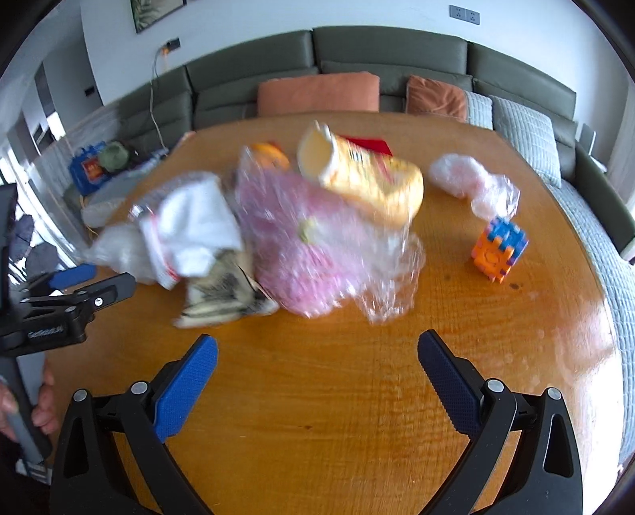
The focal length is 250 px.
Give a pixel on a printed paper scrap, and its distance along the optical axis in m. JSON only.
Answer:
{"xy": [224, 296], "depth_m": 0.155}

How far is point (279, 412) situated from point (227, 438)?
0.134 feet

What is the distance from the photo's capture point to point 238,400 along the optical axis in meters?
0.14

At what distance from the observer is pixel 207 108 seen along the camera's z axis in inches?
43.80

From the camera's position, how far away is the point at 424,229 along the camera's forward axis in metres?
0.22

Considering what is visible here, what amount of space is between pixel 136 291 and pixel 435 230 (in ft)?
1.01

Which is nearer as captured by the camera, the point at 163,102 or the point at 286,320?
the point at 286,320

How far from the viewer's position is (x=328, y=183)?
0.12 m

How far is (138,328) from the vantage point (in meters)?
0.17

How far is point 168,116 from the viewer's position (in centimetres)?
115.1

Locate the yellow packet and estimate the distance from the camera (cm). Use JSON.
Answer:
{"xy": [364, 177], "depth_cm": 13.3}

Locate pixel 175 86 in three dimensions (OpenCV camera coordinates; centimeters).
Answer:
(-89.2, -109.5, 107.5)

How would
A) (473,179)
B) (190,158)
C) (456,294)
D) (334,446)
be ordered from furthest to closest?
(190,158)
(473,179)
(456,294)
(334,446)

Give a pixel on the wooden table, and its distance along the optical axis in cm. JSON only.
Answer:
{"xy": [316, 396], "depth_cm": 13.5}

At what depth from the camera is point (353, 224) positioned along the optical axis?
5.91 inches

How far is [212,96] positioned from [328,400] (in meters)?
1.51

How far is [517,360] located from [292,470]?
174 millimetres

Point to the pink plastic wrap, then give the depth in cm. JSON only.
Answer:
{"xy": [313, 253], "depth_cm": 14.9}

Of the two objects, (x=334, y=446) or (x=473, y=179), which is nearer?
(x=334, y=446)

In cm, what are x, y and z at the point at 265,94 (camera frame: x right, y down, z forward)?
(-23.9, -75.3, 92.9)

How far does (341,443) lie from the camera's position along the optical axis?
0.372 ft
